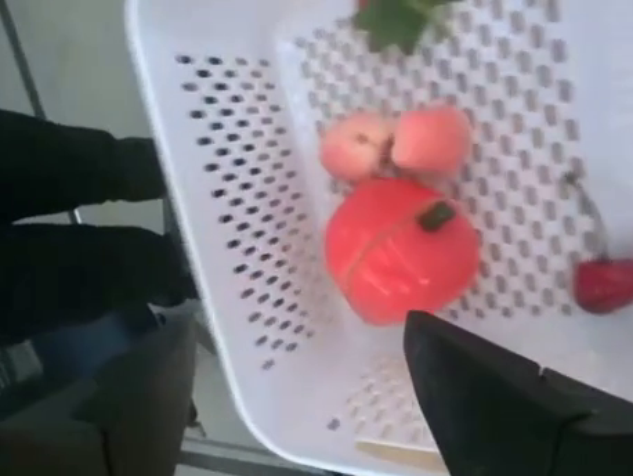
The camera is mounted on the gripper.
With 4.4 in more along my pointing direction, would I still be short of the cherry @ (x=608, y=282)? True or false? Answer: False
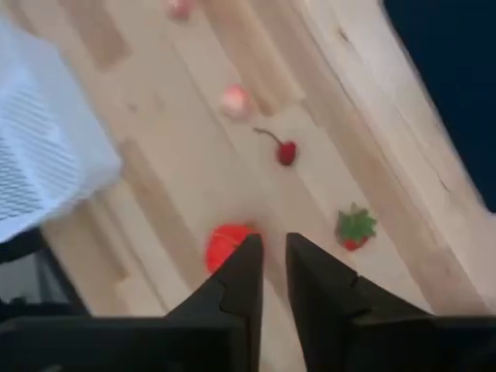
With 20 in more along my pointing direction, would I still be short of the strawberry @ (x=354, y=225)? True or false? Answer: False
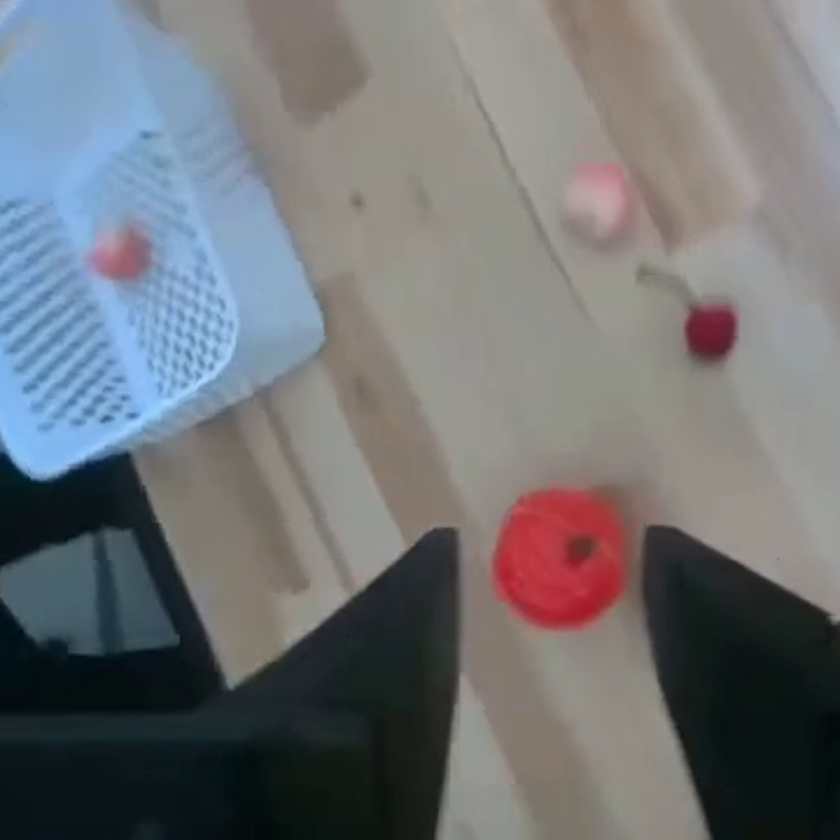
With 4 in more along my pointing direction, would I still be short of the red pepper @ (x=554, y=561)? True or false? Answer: True
